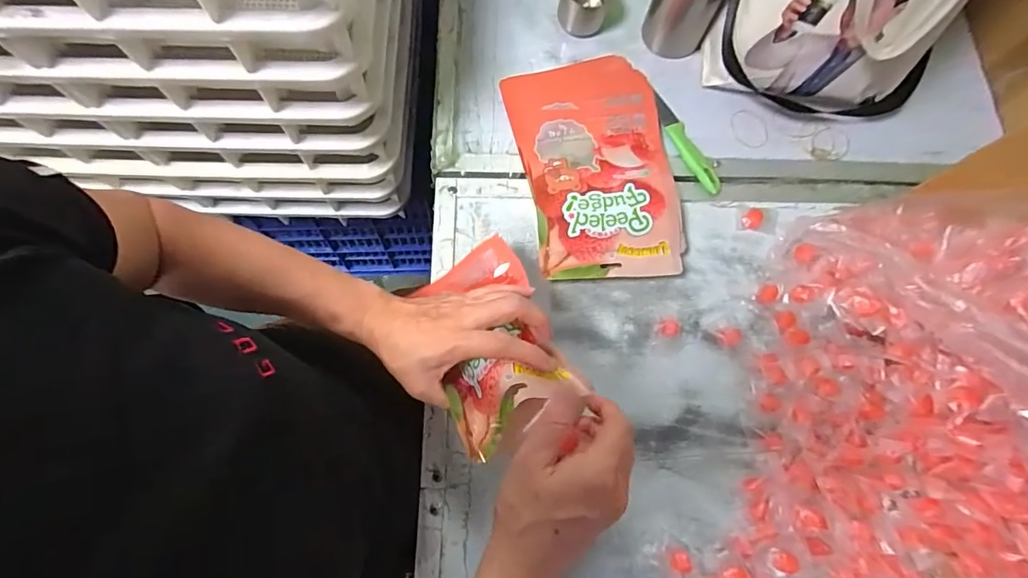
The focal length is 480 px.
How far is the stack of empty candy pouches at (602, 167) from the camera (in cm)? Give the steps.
Opposite edges: (573, 63), (621, 278)
Physical size ≈ 26.9 cm
Apparent size = √((621 - 573)² + (278 - 63)²) = 220 px
Depth = focal length × physical size / apparent size = 480 × 26.9 / 220 = 58.7 cm
